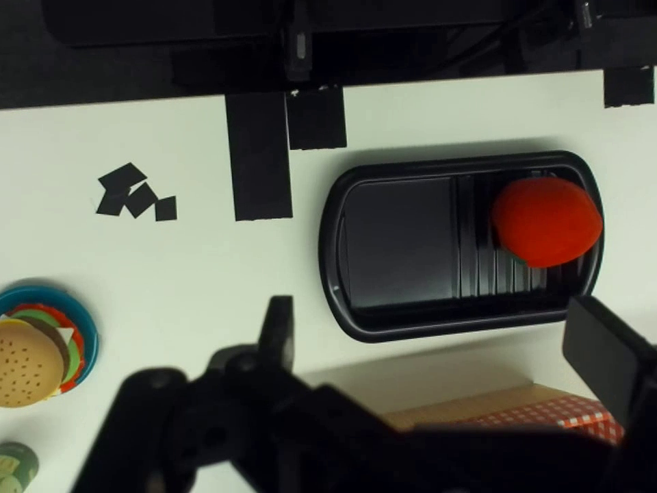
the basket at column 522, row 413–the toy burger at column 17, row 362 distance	40.7 cm.
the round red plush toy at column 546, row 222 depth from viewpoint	40.1 cm.
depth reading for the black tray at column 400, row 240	46.0 cm.
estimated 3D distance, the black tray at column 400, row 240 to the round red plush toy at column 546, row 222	12.4 cm.
